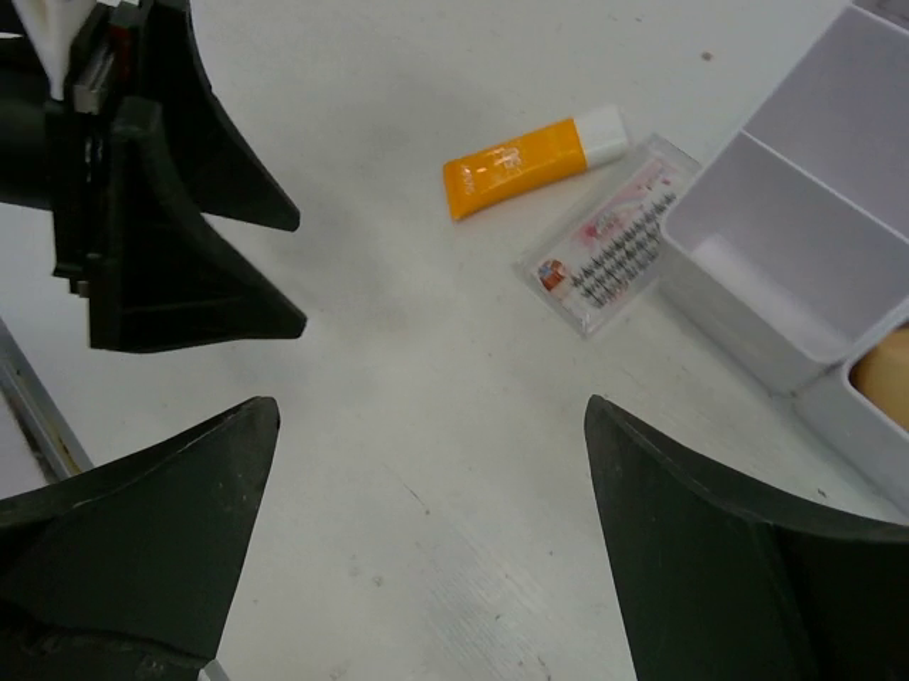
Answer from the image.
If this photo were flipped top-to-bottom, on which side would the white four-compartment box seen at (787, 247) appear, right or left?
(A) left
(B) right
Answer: B
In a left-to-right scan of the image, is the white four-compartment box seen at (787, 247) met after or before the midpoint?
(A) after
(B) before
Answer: A
